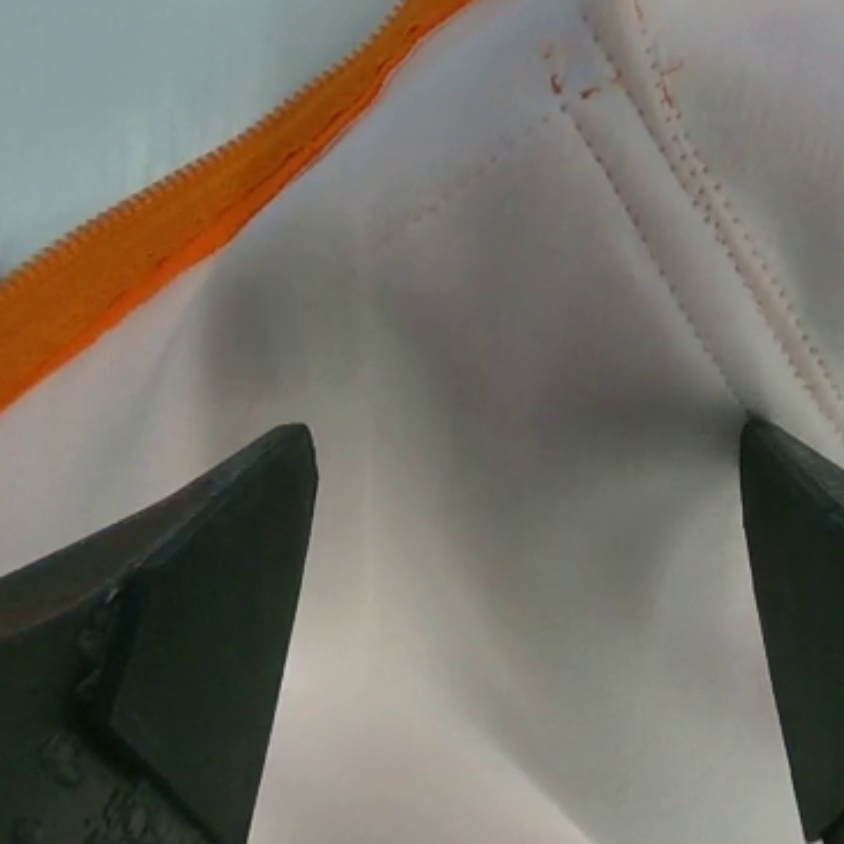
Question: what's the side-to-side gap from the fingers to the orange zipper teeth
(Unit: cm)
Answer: Left: 8.2 centimeters

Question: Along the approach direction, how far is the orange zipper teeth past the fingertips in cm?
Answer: 3.3 centimeters

